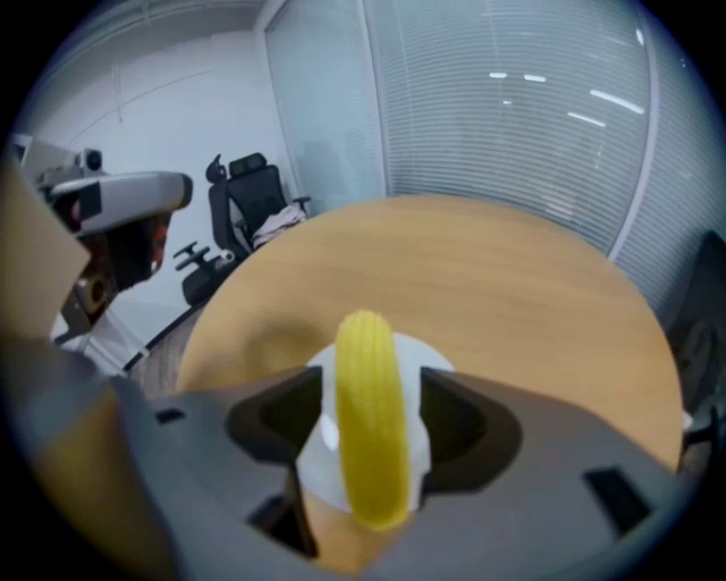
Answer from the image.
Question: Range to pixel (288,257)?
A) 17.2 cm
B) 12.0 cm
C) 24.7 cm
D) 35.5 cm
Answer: D

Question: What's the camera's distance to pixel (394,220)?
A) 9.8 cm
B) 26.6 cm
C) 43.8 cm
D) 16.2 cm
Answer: C

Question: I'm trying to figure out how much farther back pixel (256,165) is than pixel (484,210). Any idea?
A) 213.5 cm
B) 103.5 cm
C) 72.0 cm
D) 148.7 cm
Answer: C

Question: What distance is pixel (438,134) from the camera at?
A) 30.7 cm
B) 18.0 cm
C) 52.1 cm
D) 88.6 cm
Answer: C

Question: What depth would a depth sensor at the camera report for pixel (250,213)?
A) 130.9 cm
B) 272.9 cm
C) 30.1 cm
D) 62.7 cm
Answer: A

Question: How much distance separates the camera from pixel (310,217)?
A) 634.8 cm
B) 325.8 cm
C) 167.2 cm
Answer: C

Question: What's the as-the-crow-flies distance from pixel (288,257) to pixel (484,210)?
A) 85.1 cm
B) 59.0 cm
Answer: B

